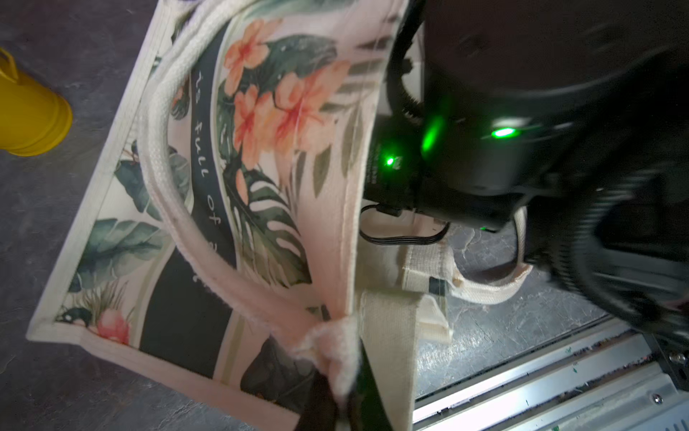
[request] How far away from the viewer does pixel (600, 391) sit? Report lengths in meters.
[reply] around 0.275m
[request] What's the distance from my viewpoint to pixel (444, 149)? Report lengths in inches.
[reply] around 3.7in
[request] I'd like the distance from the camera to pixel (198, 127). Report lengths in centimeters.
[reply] around 18.3cm
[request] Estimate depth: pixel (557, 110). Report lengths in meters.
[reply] around 0.063m
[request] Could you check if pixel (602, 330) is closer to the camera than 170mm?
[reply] no
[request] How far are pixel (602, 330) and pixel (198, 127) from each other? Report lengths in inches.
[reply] around 18.8in
